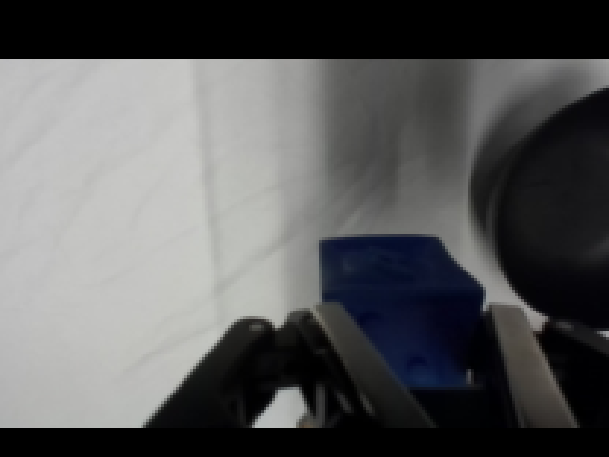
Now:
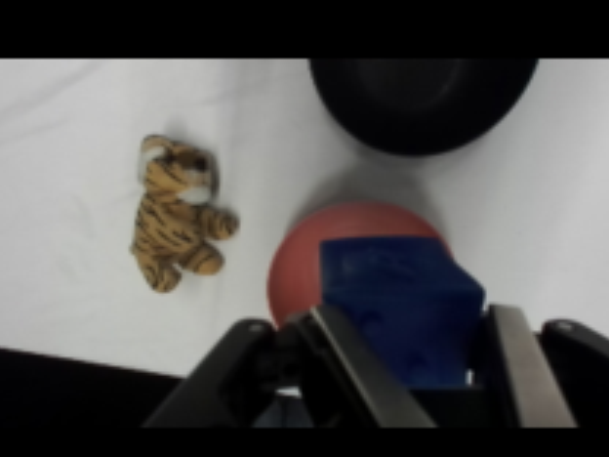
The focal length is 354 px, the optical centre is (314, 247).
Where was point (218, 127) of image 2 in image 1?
hidden
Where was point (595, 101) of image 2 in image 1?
out of view
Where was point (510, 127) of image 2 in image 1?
out of view
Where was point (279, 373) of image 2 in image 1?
on the gripper
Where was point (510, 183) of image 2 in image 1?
out of view
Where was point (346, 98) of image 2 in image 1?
[517, 264]
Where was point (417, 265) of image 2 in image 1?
on the gripper
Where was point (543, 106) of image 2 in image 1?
out of view
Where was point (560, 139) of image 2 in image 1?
out of view
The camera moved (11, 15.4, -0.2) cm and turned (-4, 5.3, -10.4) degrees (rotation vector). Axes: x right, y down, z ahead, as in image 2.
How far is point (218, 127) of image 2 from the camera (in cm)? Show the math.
In image 1: hidden, so can't triangulate
Estimated depth ~ 34.7 cm
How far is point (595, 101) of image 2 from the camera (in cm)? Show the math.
In image 1: out of view, so can't triangulate
Estimated depth ~ 33.3 cm
